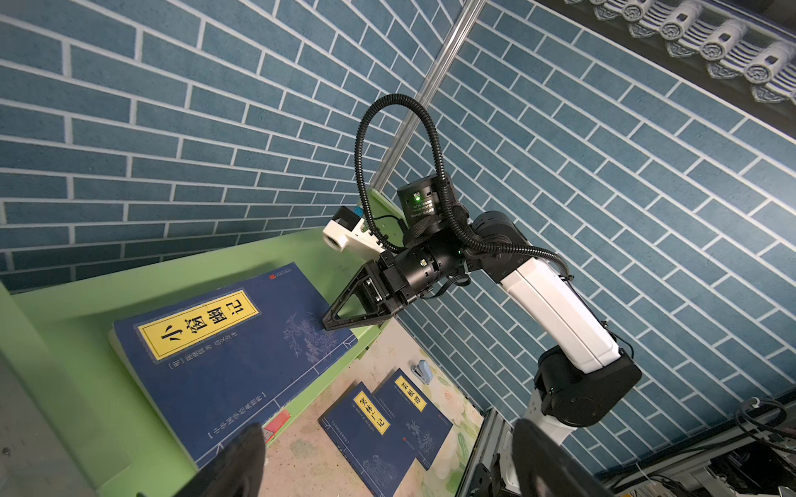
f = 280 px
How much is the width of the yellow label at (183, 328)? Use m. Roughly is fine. 0.03 m
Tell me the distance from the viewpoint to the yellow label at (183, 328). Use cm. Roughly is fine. 24 cm
